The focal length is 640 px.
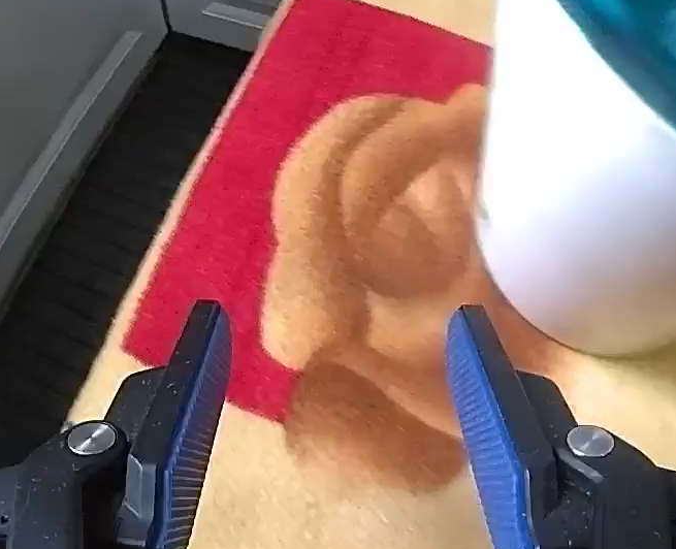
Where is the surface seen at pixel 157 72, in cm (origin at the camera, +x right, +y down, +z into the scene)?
(-24.8, -27.0, 81.1)

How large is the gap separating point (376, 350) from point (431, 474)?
0.040m

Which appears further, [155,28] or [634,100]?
[155,28]

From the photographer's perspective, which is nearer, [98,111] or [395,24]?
[395,24]

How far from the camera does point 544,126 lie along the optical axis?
11.4 cm

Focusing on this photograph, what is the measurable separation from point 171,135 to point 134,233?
0.143 m

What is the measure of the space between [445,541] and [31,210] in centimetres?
62.8

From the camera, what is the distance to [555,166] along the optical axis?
119 millimetres

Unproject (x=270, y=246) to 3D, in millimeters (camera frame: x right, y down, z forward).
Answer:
(-21, -9, 196)

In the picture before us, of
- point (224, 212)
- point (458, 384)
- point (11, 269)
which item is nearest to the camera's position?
point (458, 384)

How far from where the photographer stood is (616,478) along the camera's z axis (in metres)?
0.074

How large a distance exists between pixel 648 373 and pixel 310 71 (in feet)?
0.516

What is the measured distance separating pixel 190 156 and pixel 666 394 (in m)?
0.677

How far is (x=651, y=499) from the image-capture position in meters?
0.069

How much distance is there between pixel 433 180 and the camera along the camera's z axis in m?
0.207

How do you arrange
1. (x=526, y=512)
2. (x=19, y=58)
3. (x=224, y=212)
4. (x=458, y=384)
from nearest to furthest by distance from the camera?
1. (x=526, y=512)
2. (x=458, y=384)
3. (x=224, y=212)
4. (x=19, y=58)

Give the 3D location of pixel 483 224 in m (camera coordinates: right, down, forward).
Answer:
(0.044, -0.014, 0.188)

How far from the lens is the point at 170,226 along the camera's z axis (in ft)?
0.651

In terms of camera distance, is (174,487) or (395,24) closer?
(174,487)

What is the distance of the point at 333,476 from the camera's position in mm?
169

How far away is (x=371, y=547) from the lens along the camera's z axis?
0.530 ft

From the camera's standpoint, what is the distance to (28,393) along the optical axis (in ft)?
2.096

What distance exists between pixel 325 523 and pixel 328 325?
5.8 centimetres
